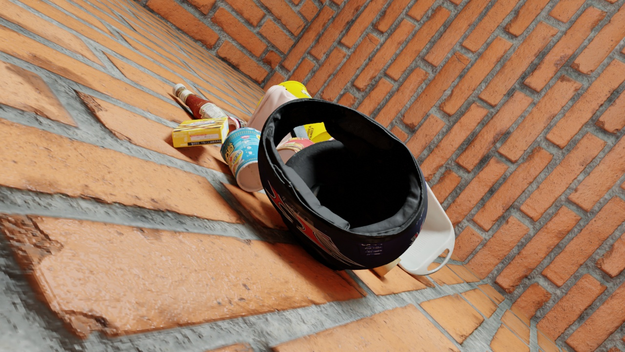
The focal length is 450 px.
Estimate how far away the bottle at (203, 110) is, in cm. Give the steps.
Opposite edges: (174, 85), (241, 127)
Physical span ~ 19.0 cm
Span in the image = sqrt((241 - 174)**2 + (127 - 85)**2) = 79 px
Distance = focal length * physical span / span in the image = 450 * 19.0 / 79 = 108.2 cm
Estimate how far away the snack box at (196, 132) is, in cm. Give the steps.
Opposite edges: (172, 134), (228, 129)
Physical span ~ 10.7 cm
Span in the image = sqrt((228 - 172)**2 + (134 - 129)**2) = 56 px
Distance = focal length * physical span / span in the image = 450 * 10.7 / 56 = 86.0 cm
